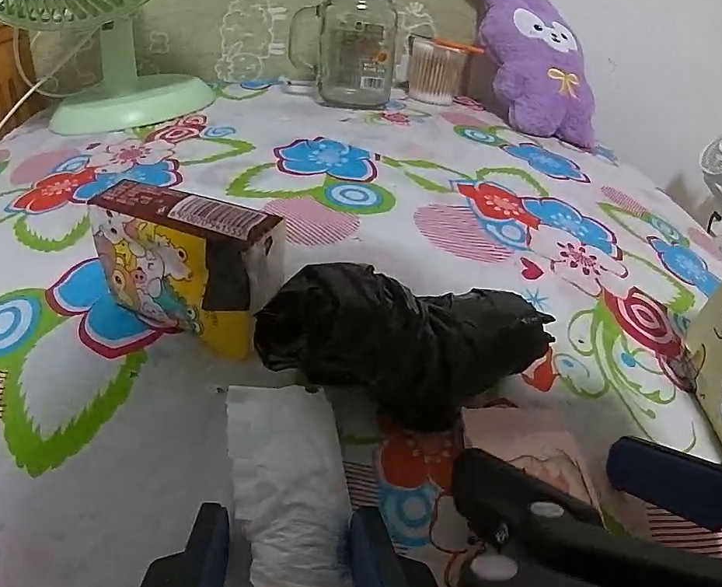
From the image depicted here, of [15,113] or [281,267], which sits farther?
[15,113]

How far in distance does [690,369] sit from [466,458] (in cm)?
15.2

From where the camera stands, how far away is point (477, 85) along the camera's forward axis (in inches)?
22.58

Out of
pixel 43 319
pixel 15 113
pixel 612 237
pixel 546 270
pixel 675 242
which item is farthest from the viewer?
pixel 15 113

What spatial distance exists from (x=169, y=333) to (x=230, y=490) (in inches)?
2.89

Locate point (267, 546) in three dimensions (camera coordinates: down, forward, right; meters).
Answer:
(0.053, 0.090, -0.019)

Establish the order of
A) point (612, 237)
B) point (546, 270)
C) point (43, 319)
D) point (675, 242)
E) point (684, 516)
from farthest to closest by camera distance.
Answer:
point (675, 242)
point (612, 237)
point (546, 270)
point (43, 319)
point (684, 516)

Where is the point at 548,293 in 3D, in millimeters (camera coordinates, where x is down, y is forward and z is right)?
(-3, 232, 95)

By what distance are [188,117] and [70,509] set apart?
15.18 inches

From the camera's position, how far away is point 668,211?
15.98 inches

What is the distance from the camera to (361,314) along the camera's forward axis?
0.13m

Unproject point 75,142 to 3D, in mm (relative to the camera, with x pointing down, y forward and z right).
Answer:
(-145, 352, -238)

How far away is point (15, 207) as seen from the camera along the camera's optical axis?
0.25 metres

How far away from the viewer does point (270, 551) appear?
8.9 centimetres

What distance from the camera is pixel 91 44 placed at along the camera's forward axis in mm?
467

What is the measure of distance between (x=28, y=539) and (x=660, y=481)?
0.20m

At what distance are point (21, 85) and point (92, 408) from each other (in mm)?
530

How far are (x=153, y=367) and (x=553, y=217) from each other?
0.896 ft

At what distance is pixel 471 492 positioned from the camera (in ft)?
0.35

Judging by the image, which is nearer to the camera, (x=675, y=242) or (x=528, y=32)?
(x=675, y=242)

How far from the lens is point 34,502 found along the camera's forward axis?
0.11 metres

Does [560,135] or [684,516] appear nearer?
[684,516]

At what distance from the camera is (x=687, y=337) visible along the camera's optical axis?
192mm
